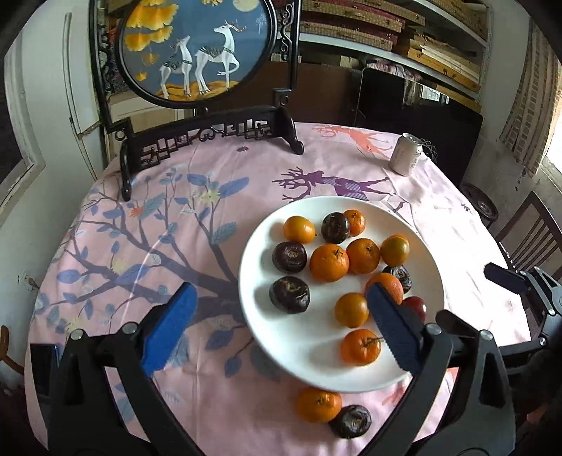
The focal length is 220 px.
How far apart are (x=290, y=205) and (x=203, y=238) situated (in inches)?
5.08

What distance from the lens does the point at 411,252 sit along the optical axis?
0.266m

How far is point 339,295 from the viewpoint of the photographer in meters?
0.235

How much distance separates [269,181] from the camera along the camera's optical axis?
0.375 m

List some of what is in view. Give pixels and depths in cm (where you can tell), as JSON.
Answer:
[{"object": "mandarin", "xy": [318, 404], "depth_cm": 13.1}, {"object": "dark fruit", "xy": [351, 421]}]

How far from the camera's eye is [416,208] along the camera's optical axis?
0.352m

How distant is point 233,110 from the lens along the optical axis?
1.302 feet

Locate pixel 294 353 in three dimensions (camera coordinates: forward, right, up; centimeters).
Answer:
(17.8, 1.3, -12.4)

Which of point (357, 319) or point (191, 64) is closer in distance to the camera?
point (357, 319)

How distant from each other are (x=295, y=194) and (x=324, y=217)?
76 millimetres

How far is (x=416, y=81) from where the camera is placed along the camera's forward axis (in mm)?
948

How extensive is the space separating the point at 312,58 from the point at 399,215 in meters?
1.100

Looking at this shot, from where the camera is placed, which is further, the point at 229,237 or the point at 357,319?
the point at 229,237

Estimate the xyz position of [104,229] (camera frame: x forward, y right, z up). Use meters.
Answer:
(0.280, -0.305, -0.013)

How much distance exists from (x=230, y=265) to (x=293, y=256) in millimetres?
79

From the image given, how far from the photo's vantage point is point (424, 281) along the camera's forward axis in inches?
9.28

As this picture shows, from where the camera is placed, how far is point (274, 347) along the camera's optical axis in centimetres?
17.0

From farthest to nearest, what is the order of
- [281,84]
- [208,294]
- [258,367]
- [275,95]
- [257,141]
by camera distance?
[281,84], [257,141], [275,95], [208,294], [258,367]
